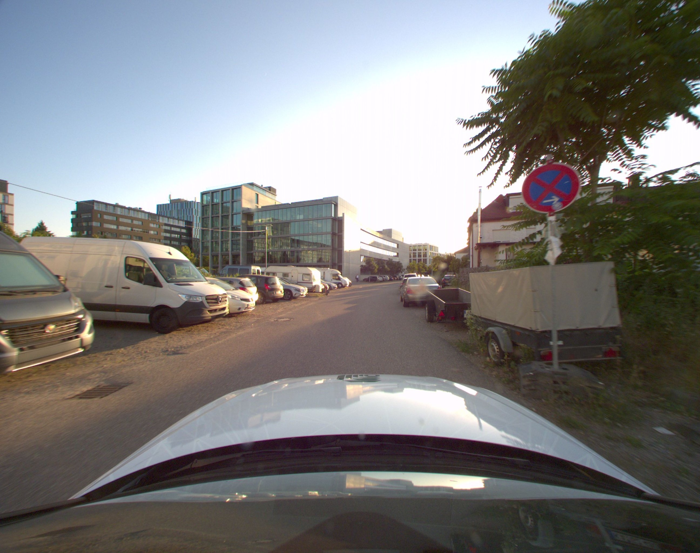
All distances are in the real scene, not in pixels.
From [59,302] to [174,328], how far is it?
2964 mm

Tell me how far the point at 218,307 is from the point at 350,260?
54.5m

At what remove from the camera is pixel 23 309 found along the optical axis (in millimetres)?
3867

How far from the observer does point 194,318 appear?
285 inches

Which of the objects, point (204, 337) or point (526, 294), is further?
point (204, 337)

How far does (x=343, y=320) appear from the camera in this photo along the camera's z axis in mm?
9417

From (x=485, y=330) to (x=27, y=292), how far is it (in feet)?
25.5

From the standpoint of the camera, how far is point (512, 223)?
4004mm

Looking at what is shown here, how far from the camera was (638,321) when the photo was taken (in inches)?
179

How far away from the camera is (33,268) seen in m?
4.79

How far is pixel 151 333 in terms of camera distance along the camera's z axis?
7.06 metres

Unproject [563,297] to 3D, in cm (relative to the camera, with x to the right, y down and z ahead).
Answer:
(292, 32, 367)

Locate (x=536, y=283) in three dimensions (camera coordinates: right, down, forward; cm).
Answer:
(255, 13, 367)

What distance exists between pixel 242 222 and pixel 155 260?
223 feet

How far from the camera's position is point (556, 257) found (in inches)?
201

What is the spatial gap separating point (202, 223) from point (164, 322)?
8022 cm

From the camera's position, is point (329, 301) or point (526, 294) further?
point (329, 301)

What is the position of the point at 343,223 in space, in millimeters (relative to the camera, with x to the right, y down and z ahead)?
(-2473, -11172, 57694)

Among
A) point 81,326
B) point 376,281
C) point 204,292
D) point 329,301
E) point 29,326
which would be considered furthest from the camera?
point 376,281

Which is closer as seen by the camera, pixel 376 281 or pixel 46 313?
pixel 46 313

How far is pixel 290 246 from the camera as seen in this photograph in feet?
209

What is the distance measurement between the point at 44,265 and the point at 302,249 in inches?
2273

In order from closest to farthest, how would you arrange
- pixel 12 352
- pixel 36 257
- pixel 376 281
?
pixel 12 352, pixel 36 257, pixel 376 281
